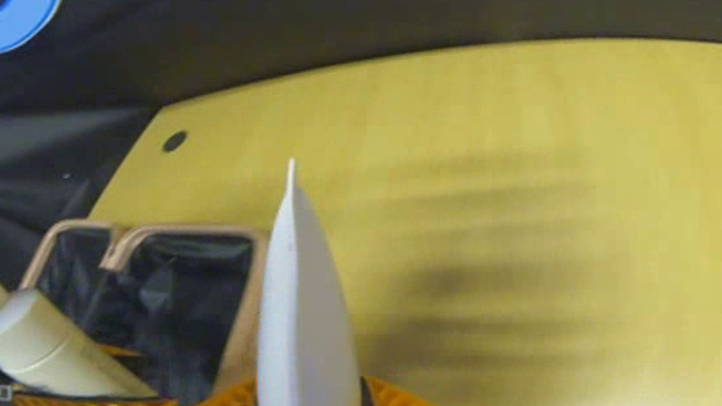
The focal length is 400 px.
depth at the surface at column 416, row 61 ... 44.6 cm.
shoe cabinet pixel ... Not visible.
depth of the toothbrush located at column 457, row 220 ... Not visible.
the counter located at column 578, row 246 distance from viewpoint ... 25.8 cm.
